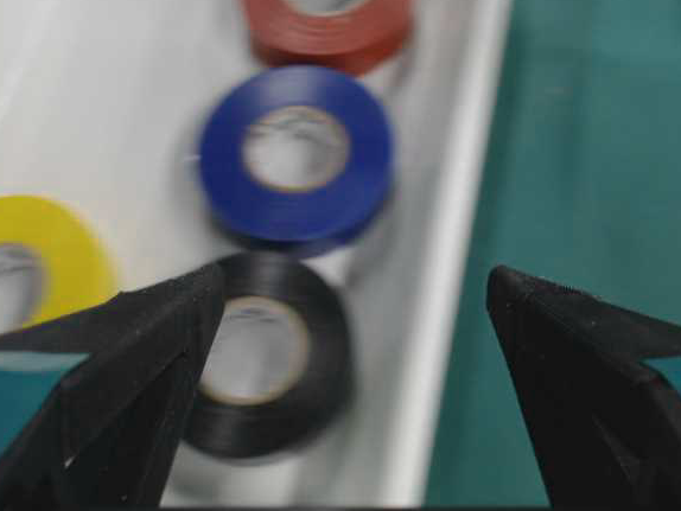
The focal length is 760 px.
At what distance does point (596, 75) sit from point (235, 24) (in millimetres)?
151

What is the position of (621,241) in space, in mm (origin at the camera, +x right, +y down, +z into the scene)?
(102, -5, 276)

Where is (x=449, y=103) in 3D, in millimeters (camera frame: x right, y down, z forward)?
(39, -55, 273)

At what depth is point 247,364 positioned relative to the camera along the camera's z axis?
25.8 centimetres

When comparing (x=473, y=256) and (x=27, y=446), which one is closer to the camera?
(x=27, y=446)

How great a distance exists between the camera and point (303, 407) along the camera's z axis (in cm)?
23.3

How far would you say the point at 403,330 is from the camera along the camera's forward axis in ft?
0.860

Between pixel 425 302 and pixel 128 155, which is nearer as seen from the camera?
pixel 425 302

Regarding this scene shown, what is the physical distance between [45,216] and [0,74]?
0.086 metres

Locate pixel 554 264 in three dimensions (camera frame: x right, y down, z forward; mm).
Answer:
(77, 3, 274)

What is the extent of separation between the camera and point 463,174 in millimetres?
243

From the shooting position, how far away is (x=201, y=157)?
10.70 inches

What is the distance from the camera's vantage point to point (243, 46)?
0.315 m

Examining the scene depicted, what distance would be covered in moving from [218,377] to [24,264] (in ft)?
0.269

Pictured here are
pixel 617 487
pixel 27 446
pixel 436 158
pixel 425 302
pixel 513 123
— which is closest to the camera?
pixel 27 446

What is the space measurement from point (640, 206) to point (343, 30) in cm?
13.1

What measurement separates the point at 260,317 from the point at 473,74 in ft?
0.362

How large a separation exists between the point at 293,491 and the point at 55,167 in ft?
0.514

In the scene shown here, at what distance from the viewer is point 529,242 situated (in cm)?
27.8

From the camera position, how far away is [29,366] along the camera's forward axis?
99 mm

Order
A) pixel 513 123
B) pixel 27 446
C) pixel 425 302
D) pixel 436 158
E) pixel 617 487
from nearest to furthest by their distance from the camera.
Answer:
pixel 27 446, pixel 617 487, pixel 425 302, pixel 436 158, pixel 513 123

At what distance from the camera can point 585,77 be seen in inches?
12.04

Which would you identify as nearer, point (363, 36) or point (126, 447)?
point (126, 447)
